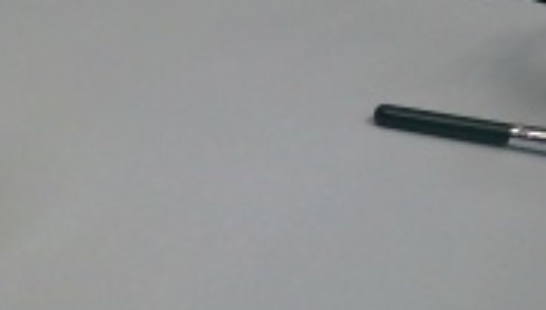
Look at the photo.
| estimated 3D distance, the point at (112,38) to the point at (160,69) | 4.9 cm |
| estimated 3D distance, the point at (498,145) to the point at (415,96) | 6.1 cm |
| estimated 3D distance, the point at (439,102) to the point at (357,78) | 5.3 cm |
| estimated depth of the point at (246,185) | 31.3 cm |
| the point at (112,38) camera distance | 42.2 cm |
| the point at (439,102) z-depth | 41.2 cm |
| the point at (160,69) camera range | 39.8 cm |
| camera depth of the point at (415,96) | 41.2 cm |
